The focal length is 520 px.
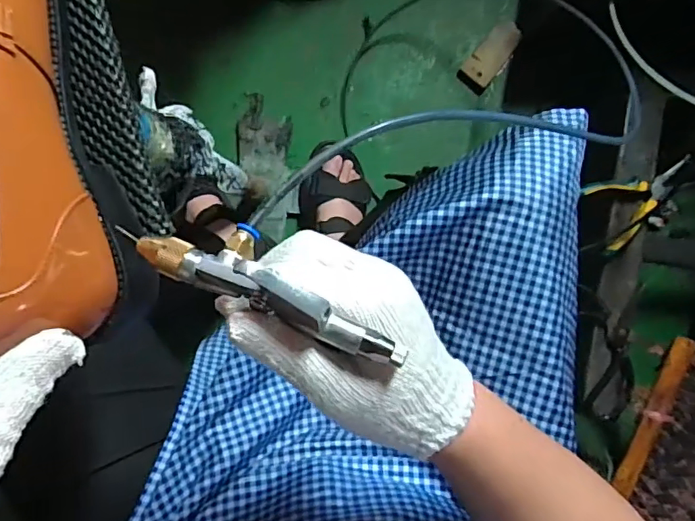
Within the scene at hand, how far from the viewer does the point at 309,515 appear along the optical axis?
15.87 inches

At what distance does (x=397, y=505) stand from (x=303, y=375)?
237 mm

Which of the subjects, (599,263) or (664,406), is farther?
(599,263)

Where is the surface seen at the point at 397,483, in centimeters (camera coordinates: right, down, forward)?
(4.3, 19.2, 44.6)

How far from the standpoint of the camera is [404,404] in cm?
24.9

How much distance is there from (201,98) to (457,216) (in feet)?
2.059

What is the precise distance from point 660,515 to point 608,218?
411mm

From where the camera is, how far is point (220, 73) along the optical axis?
3.042 feet

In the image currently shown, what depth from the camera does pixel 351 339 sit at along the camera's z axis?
0.230m

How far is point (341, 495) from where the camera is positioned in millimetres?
426

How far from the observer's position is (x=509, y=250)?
0.458 meters

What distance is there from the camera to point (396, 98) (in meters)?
0.941

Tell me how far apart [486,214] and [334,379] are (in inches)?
11.05

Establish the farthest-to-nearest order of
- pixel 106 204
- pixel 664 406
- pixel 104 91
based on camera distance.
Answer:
pixel 664 406 > pixel 104 91 > pixel 106 204

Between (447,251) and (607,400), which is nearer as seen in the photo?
(447,251)

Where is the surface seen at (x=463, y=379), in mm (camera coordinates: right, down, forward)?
(62, 64, 276)

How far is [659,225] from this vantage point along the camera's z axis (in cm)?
94.1

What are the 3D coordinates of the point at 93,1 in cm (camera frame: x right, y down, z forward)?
(-13.5, -13.9, 28.4)

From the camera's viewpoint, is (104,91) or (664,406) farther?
(664,406)

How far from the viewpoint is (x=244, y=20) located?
0.926m

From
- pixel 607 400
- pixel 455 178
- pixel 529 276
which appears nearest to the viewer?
pixel 529 276

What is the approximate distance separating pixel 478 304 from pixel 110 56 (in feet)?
1.121

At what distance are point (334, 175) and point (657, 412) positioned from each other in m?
0.588
